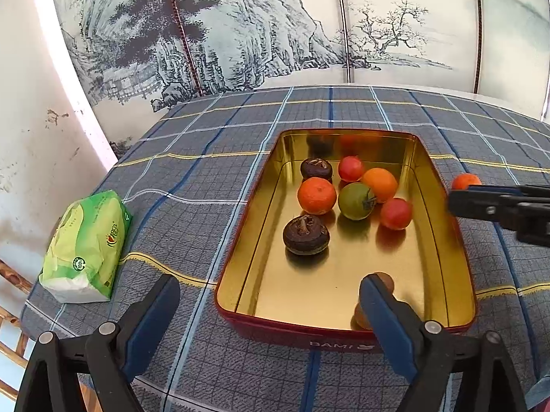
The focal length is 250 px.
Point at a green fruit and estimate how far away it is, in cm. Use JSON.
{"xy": [357, 202], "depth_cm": 21.7}
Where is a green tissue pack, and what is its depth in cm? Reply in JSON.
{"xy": [84, 248], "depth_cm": 20.4}
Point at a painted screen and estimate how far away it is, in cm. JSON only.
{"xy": [271, 11], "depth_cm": 54.6}
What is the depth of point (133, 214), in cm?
29.9
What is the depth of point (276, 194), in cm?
28.5
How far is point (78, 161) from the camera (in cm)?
78.6
